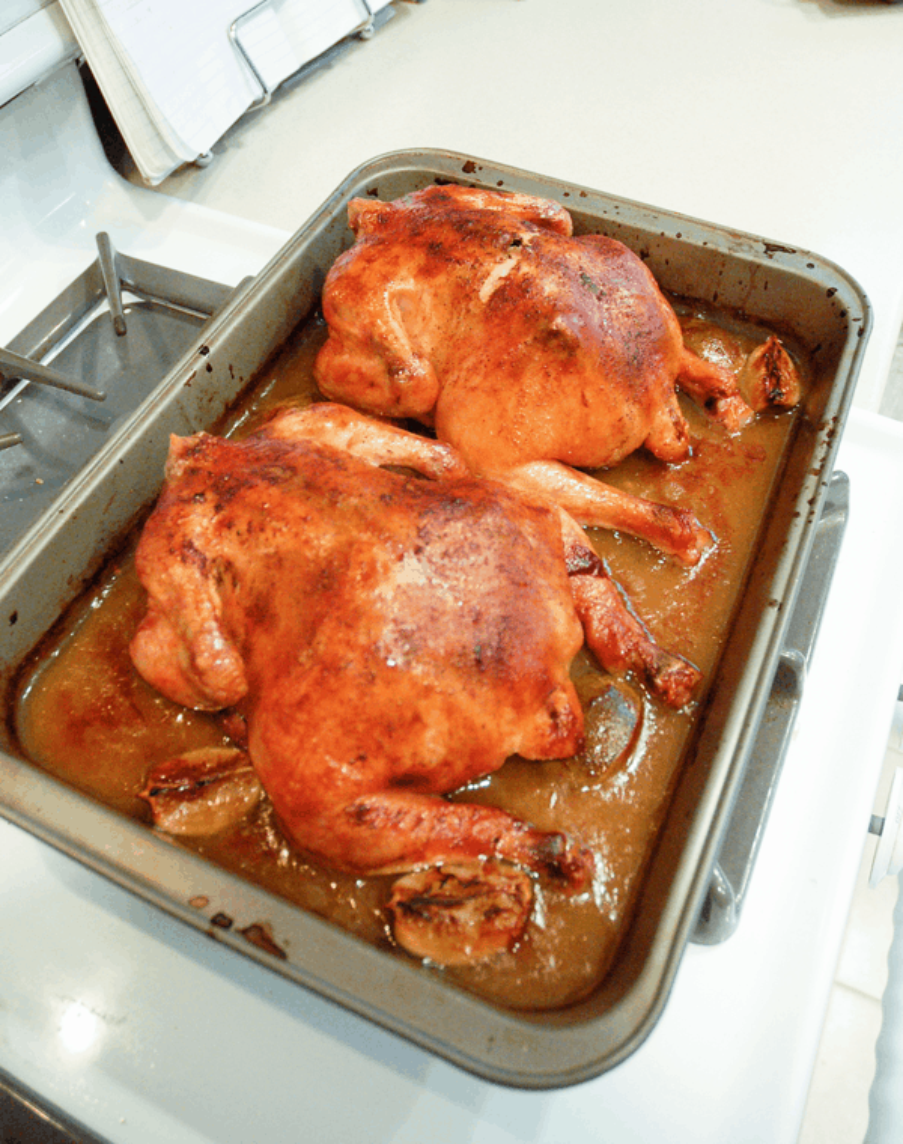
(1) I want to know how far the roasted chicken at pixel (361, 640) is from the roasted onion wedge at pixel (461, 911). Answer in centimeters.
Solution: They're about 11.9cm apart.
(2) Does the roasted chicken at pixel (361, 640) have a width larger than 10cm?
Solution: Yes.
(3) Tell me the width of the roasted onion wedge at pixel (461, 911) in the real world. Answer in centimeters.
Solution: roughly 5.8cm
